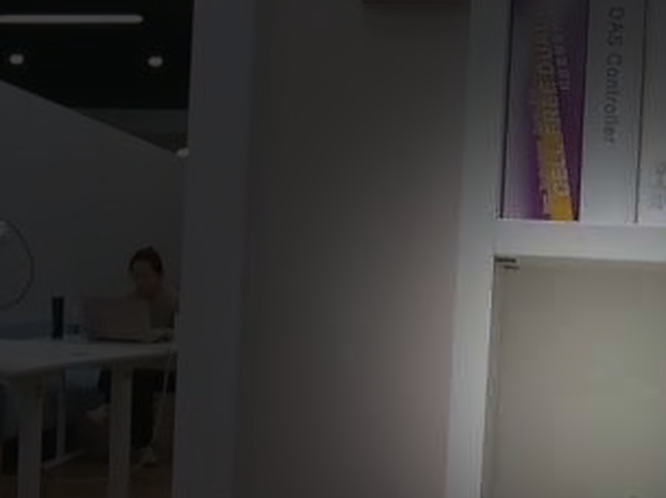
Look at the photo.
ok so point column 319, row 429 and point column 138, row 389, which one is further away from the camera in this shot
point column 138, row 389
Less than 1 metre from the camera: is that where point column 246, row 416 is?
yes
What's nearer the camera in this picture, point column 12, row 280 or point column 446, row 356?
point column 446, row 356
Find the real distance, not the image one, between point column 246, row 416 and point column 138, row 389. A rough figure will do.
3.85 metres
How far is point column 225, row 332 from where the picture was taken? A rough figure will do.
0.69 metres
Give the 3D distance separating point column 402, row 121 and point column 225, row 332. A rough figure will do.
0.22 metres
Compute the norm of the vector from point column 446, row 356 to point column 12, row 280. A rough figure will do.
4.57 metres
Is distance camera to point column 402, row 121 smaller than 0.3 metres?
no
